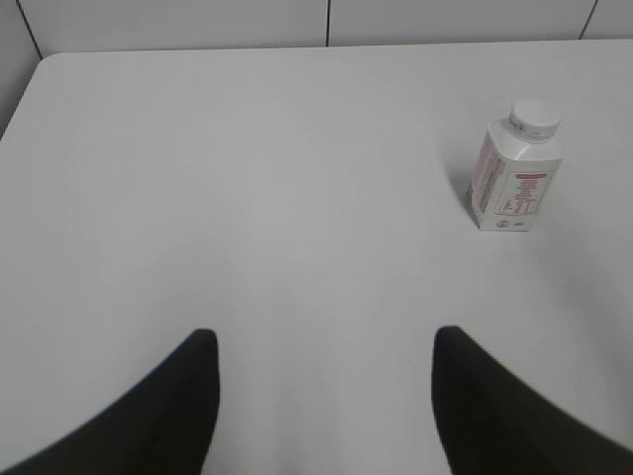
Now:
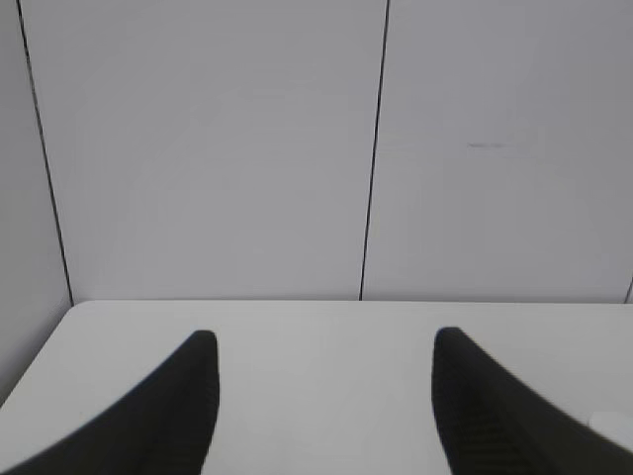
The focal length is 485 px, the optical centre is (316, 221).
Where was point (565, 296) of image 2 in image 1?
[524, 34]
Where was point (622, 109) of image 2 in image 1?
out of view
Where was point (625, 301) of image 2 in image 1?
[580, 37]
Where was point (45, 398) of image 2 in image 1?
[37, 134]
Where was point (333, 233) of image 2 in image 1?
out of view
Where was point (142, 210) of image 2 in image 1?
out of view
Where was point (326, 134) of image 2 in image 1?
out of view
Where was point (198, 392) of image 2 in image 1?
on the gripper
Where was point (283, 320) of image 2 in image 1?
[252, 65]
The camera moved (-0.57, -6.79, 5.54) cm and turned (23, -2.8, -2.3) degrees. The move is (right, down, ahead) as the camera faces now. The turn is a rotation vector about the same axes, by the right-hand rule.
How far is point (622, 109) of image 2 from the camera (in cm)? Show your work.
In image 1: out of view, so can't triangulate
Depth ≈ 58.6 cm
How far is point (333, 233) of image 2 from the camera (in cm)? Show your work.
In image 1: out of view, so can't triangulate
Depth ≈ 64.1 cm
